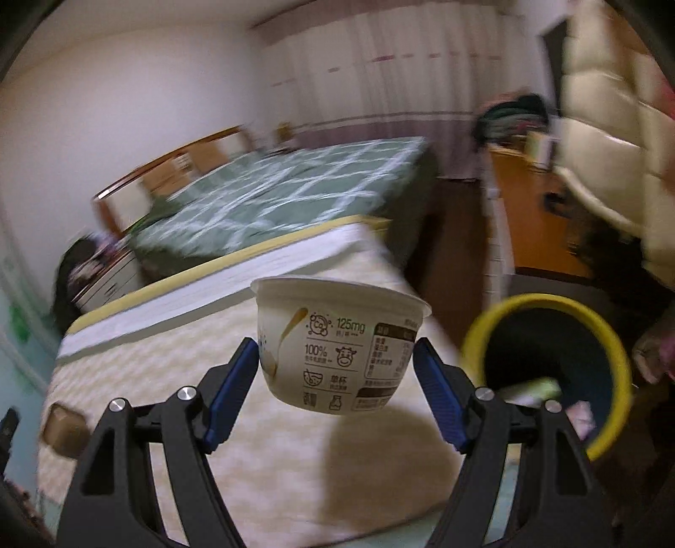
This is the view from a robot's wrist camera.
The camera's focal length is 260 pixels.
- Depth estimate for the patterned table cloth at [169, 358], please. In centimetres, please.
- roughly 25.8 cm
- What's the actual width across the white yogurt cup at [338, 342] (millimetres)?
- roughly 68 mm
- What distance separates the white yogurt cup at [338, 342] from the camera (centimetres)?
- roughly 9.3 cm
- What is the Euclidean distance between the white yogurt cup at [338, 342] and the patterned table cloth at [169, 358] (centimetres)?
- roughly 27.3 cm
